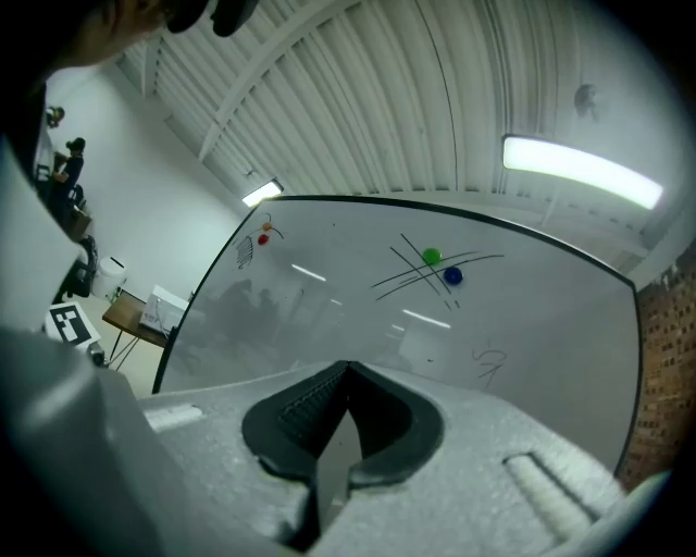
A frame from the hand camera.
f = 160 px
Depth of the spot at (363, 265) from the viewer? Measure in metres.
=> approximately 0.291 m
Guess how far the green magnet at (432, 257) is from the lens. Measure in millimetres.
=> approximately 254 mm
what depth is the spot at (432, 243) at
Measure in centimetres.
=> approximately 27.2 cm
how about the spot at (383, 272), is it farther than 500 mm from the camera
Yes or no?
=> no
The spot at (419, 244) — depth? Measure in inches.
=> approximately 11.0 in
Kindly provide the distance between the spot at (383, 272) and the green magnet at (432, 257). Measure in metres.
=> approximately 0.086 m
